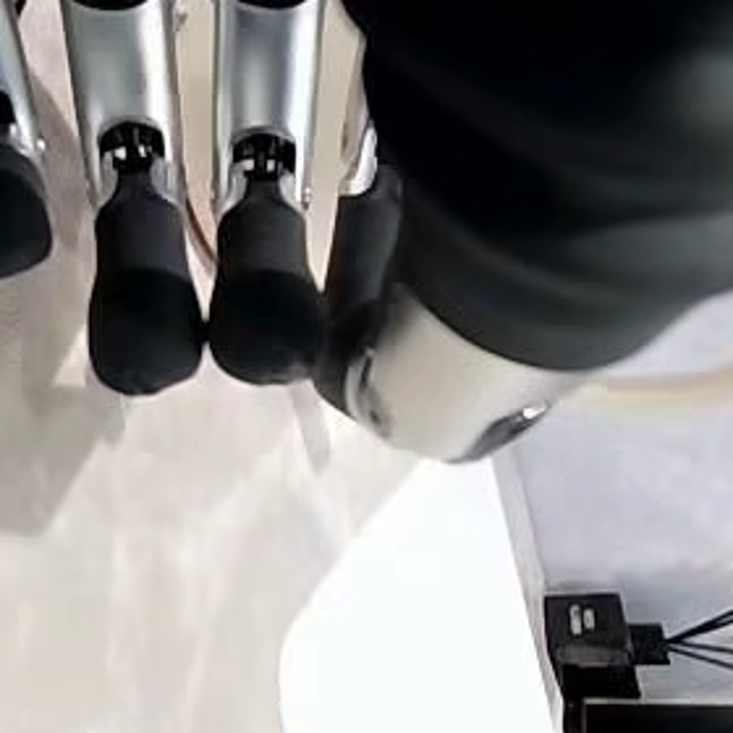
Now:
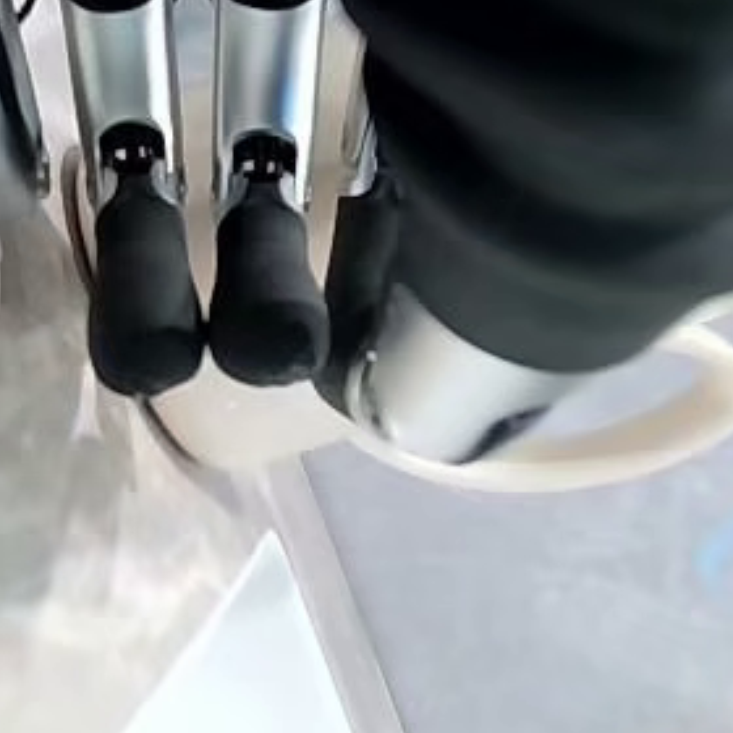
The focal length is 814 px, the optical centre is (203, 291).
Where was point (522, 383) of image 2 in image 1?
on the gripper
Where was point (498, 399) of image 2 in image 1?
on the gripper
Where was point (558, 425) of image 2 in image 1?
[695, 353]
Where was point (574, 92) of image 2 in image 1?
on the gripper
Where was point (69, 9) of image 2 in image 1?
on the gripper
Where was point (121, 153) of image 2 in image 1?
on the gripper
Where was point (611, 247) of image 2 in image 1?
on the gripper
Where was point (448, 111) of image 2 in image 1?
on the gripper
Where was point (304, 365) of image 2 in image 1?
on the gripper
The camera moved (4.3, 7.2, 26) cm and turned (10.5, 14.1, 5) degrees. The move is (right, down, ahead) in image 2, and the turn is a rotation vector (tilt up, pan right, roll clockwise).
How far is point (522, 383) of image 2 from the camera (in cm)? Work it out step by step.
In image 1: it moves with the camera, so can't triangulate
Estimated depth: about 9.1 cm
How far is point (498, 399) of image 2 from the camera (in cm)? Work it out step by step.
In image 1: it moves with the camera, so can't triangulate
Estimated depth: about 9.6 cm
